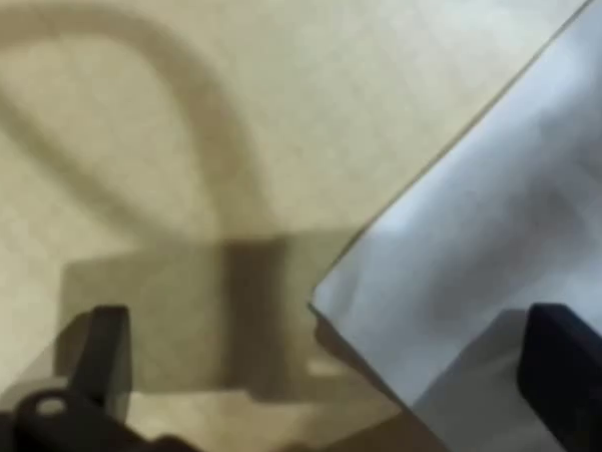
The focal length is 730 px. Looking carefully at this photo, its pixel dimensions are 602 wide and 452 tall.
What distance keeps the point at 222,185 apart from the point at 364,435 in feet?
0.21

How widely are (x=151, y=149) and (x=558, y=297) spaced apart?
0.320ft

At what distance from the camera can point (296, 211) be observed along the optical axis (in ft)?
0.54

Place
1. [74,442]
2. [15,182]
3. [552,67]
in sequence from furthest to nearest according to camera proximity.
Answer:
[552,67] → [15,182] → [74,442]

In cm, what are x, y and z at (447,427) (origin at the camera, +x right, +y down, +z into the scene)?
(3.3, 4.6, 17.3)

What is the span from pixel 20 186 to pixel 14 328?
0.03 metres

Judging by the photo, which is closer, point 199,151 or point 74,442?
point 74,442

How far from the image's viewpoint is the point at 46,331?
154 millimetres

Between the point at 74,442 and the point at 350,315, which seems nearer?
the point at 74,442

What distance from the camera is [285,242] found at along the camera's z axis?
0.539 feet

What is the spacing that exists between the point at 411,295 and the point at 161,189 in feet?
0.20

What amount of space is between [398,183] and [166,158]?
0.05m

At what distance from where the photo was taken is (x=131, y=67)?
0.512 feet

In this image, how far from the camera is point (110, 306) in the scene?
5.96 inches

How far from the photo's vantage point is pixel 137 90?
156mm

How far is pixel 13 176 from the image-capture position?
0.496ft

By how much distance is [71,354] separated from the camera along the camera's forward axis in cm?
15.5

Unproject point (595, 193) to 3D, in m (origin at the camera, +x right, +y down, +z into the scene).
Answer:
(0.065, -0.007, 0.177)

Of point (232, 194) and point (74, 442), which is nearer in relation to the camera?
point (74, 442)

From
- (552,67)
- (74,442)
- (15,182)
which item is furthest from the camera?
(552,67)

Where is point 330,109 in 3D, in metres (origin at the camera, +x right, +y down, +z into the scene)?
(0.006, -0.025, 0.165)

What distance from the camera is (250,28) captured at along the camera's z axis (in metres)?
0.16

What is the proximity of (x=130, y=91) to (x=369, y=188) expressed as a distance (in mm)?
56
